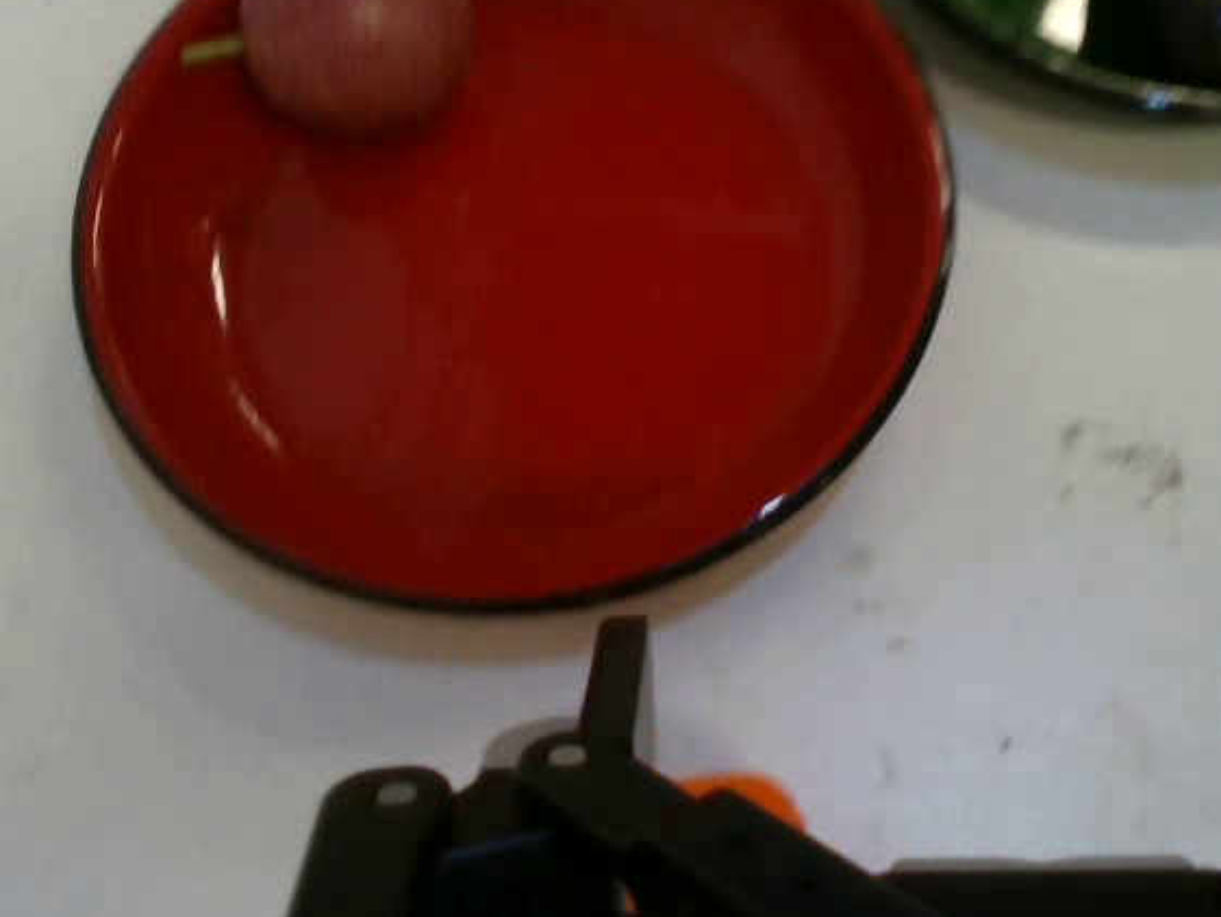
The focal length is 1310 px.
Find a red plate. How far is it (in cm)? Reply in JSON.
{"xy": [537, 348], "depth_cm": 38.9}
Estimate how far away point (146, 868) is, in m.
0.334
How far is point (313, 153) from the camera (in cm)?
41.5
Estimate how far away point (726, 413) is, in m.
0.379
